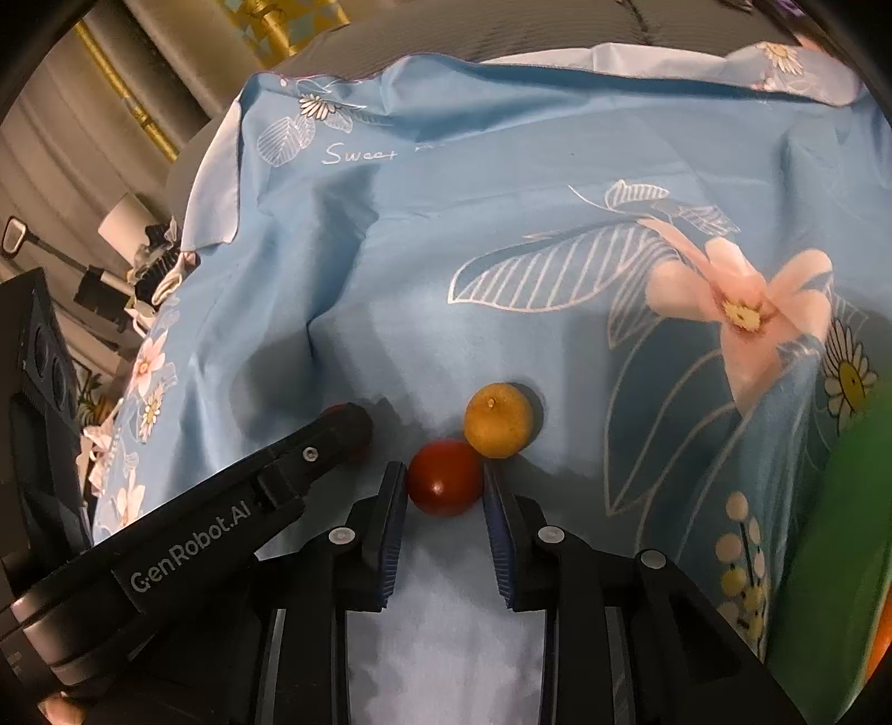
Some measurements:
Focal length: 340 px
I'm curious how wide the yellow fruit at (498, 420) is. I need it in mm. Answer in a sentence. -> The yellow fruit at (498, 420) is approximately 27 mm in width.
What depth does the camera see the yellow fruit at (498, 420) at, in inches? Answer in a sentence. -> Measured from the camera, the yellow fruit at (498, 420) is 4.6 in away.
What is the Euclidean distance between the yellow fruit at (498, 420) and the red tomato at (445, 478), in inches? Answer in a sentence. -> Measured in 3D, the distance from the yellow fruit at (498, 420) to the red tomato at (445, 478) is 1.1 in.
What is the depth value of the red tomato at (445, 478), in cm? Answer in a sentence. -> The red tomato at (445, 478) lies at roughly 11.4 cm from the camera.
